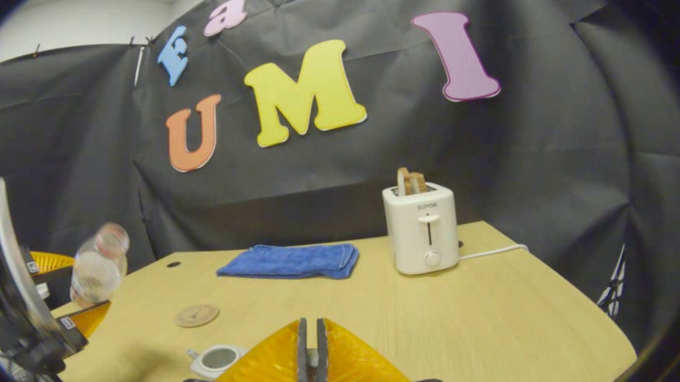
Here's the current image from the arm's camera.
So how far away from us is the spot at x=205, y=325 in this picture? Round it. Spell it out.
thirty-seven centimetres
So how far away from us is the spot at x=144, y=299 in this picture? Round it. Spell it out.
forty-nine centimetres
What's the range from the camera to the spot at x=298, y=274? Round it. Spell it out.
fifty-six centimetres
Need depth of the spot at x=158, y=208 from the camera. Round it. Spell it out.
one hundred twelve centimetres
